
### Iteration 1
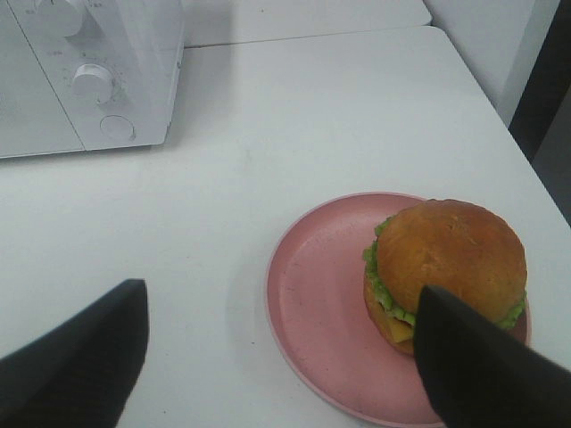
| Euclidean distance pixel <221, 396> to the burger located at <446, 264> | 19 centimetres. |
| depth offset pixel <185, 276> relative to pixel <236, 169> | -9 centimetres. |
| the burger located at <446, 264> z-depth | 28 centimetres. |
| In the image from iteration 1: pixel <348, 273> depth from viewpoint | 40 centimetres. |

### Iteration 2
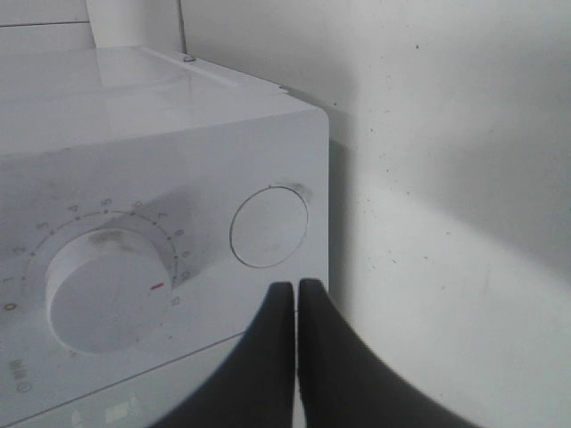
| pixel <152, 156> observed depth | 15 centimetres. |

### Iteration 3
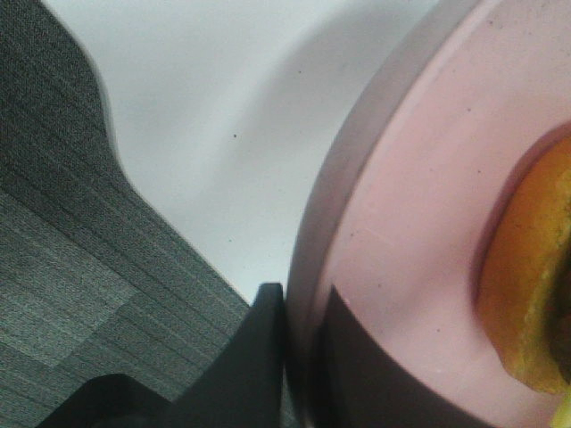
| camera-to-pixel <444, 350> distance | 14 centimetres. |

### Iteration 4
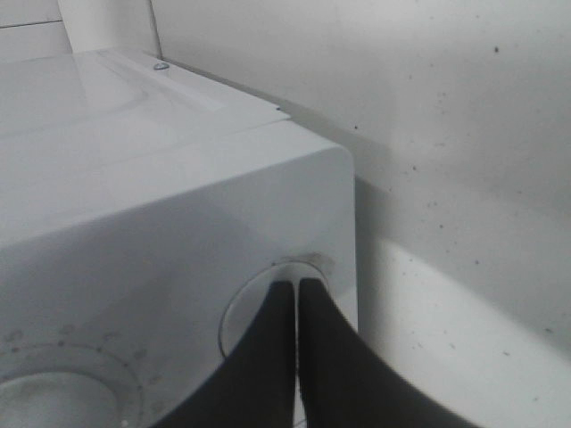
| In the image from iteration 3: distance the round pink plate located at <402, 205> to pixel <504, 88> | 4 centimetres. |
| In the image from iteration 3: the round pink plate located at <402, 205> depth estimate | 12 centimetres. |
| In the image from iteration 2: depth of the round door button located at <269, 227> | 18 centimetres. |
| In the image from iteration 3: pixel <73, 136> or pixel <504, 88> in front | Pixel <504, 88>. |
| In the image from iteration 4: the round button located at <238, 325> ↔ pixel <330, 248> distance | 3 centimetres. |
